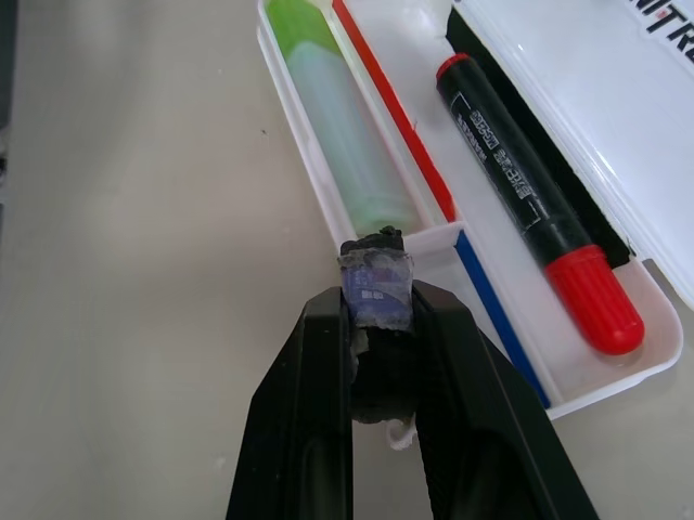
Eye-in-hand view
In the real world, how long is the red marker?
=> 11.9 cm
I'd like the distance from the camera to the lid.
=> 13.3 cm
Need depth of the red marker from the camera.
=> 14.3 cm
